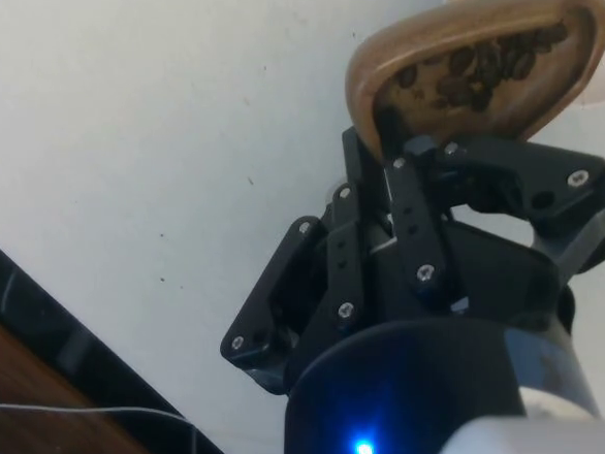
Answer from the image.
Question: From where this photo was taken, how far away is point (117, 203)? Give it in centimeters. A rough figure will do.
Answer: 53 cm

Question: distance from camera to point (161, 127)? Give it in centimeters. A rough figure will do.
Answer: 46 cm

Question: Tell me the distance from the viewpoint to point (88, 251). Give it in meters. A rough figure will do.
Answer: 0.59 m

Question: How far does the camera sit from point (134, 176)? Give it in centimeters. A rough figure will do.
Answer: 51 cm

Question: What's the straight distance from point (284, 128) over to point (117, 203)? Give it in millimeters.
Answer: 179 mm

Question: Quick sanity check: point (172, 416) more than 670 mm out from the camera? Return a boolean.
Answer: True

